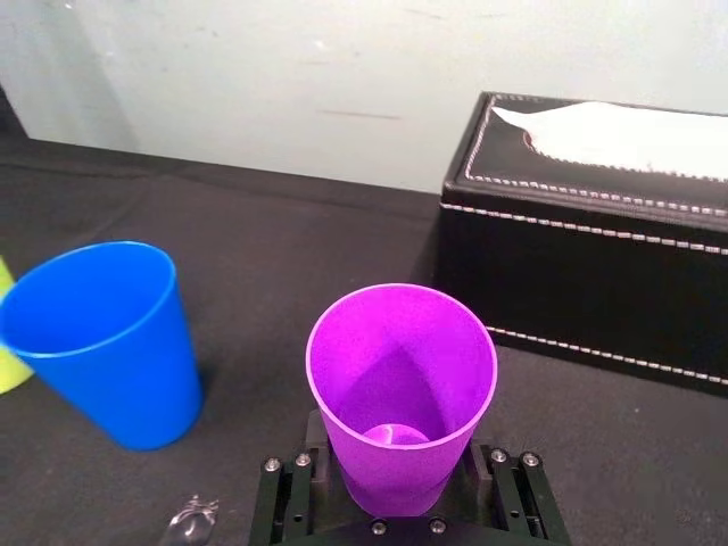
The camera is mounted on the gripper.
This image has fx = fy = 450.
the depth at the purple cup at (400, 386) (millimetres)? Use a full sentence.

Measured from the camera, the purple cup at (400, 386) is 184 millimetres away.

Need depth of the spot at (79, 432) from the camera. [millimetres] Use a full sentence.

Along the camera's viewing axis, the spot at (79, 432) is 215 millimetres out.

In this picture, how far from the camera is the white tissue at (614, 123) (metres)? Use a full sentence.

The estimated depth of the white tissue at (614, 123) from the camera is 0.22 metres.

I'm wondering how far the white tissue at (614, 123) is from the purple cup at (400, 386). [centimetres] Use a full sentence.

distance from the purple cup at (400, 386) to the white tissue at (614, 123) is roughly 17 centimetres

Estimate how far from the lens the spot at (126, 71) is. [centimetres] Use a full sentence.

The camera sees the spot at (126, 71) at a depth of 70 centimetres.

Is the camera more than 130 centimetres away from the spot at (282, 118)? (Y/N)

N.

